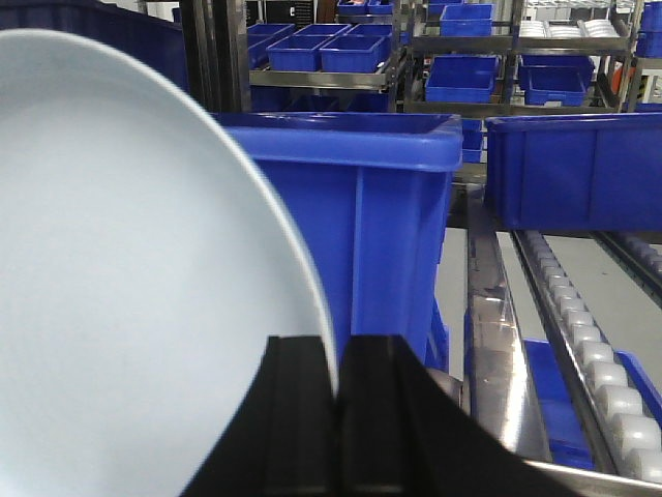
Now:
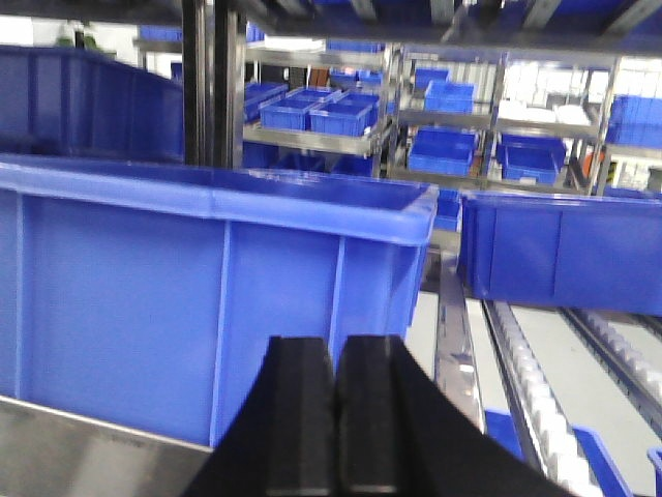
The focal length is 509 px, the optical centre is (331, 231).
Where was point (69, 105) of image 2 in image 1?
hidden
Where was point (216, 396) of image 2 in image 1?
hidden
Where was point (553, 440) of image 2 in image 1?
[600, 372]
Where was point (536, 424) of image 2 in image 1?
[579, 355]
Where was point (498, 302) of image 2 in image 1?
[529, 231]
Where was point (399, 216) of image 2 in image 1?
[425, 140]
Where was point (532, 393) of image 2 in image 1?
[573, 324]
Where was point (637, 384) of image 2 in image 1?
out of view
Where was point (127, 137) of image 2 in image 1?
hidden
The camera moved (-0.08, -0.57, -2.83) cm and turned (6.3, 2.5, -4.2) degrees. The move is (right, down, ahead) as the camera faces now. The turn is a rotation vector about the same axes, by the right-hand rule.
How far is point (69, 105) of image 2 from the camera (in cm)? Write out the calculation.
Same point in image 1: hidden, so can't triangulate
Depth by eye ~ 79.2 cm
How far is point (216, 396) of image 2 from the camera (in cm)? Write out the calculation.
Same point in image 1: hidden, so can't triangulate
Depth by eye ~ 31.0 cm
